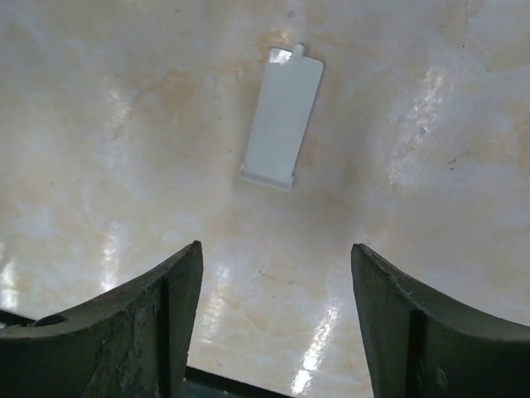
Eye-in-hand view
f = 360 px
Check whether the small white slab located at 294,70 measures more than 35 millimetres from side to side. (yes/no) No.
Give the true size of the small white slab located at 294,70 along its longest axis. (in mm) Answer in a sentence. I'd say 66 millimetres.
